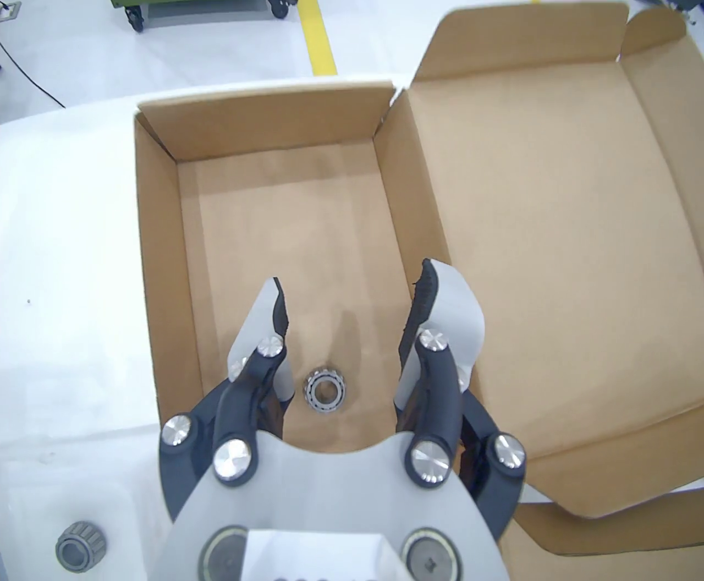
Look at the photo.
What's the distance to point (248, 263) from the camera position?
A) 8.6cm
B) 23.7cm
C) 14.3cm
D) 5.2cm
B) 23.7cm
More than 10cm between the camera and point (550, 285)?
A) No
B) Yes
B) Yes
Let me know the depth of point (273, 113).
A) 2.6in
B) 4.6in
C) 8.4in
C) 8.4in
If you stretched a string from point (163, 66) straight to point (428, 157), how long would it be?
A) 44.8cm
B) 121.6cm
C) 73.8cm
B) 121.6cm
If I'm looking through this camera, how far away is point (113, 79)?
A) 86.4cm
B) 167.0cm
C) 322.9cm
A) 86.4cm
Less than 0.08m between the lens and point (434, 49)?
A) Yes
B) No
B) No
